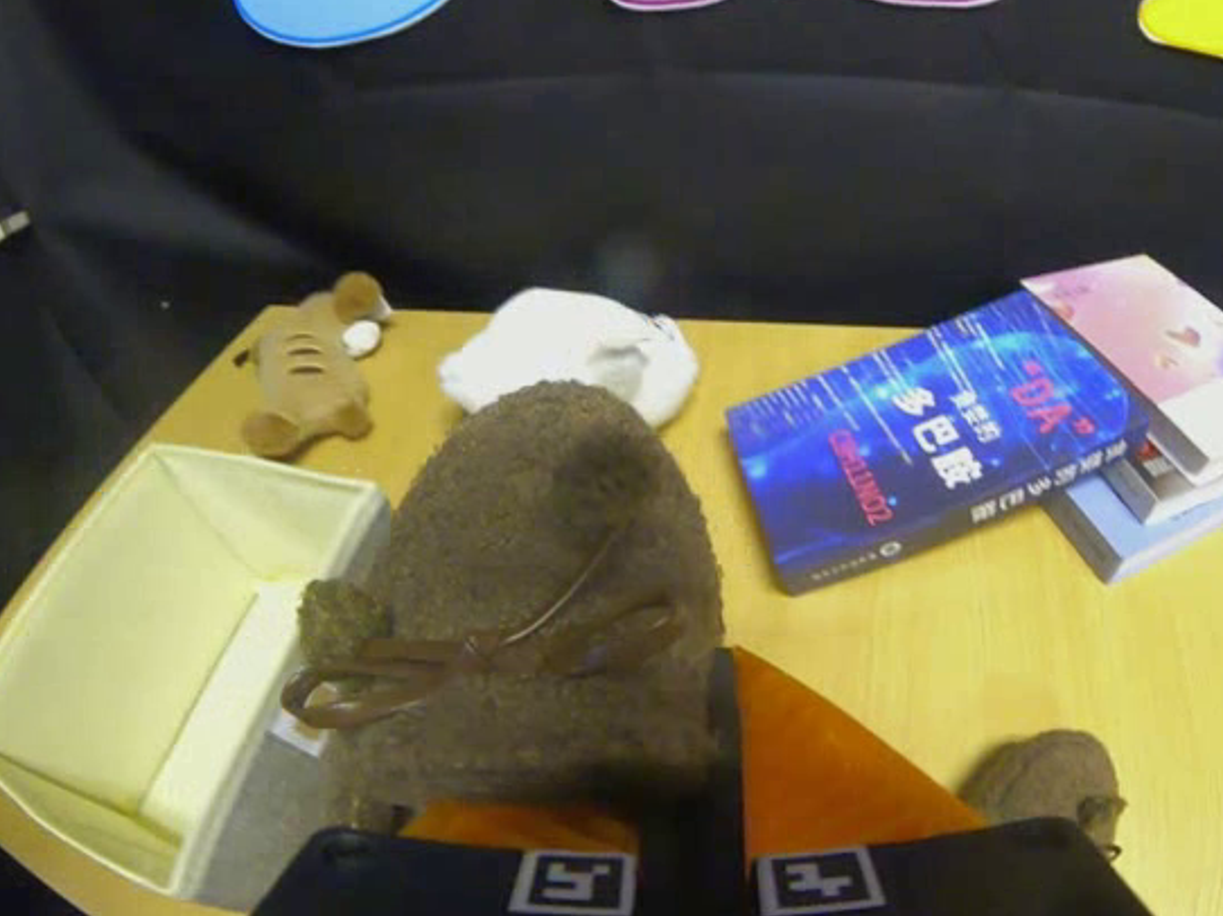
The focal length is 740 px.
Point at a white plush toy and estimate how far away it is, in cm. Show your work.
Pixel: (553, 337)
Edges: (462, 347), (696, 364)
Apparent size = sqrt((696 - 462)**2 + (364 - 347)**2) = 235 px
True size ~ 17.8 cm
Distance from the camera = focal length * true size / apparent size = 740 * 17.8 / 235 = 56.1 cm
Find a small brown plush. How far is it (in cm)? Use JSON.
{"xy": [312, 393], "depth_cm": 59.3}
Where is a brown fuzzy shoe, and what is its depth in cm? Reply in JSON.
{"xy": [1045, 777], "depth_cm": 27.8}
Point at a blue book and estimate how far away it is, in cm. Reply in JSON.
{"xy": [935, 434], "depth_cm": 47.1}
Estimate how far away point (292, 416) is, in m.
0.575
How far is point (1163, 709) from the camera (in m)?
0.338
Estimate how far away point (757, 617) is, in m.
0.443
